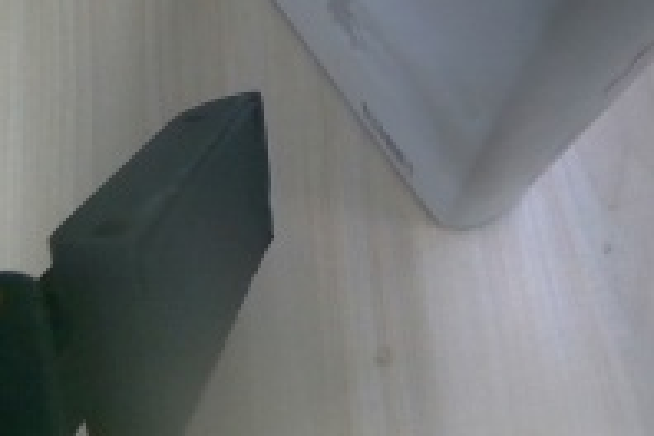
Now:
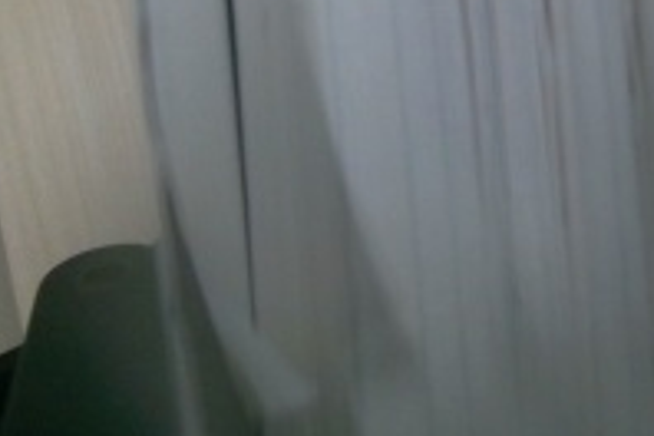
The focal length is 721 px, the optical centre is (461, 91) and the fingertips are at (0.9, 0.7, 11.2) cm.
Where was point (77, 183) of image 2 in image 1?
out of view
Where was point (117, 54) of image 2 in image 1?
[64, 49]
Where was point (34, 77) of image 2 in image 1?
out of view
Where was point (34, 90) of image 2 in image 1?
out of view
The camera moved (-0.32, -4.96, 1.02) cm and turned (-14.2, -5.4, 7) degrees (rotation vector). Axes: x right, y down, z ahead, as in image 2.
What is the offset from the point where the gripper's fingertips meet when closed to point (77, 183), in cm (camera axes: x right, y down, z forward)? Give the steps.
In image 1: out of view, so can't triangulate
Depth ≈ 24.5 cm
Right of the camera ≈ -13.2 cm
Down from the camera ≈ 3.2 cm
From the fingertips = (right, down, depth) − fingertips = (-13.2, 3.2, 24.5) − (0.9, 0.7, 11.2) = (-14.1, 2.5, 13.3) cm
Between the fingers? no
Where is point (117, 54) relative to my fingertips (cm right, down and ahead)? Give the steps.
In image 1: (64, 49)
Lens distortion: small
Without the rotation = (64, 49) rotated by (14.2, 5.4, -7) degrees = (123, -85)
Disparity in y = -85 − 54 = -139 px
Pixels from centre = -85 − 91 = -176 px
Depth = (focal length × move down − pixels from centre × move ahead) ÷ disparity = (721 × (-4.96) − (-176) × 1.02) ÷ (-139) = (-3576.16 − (-179.52)) ÷ (-139) = -3396.64 ÷ (-139) = 24.4 cm
Right of the camera = (x − centre x) × depth ÷ focal length = (117 − 461) × 24.4 ÷ 721 = -11.6 cm
Down from the camera = (y − centre y) × depth ÷ focal length = (54 − 91) × 24.4 ÷ 721 = -1.3 cm
From the fingertips = (right, down, depth) − fingertips = (-11.6, -1.3, 24.4) − (0.9, 0.7, 11.2) = (-12.5, -2.0, 13.2) cm
Between the fingers? no
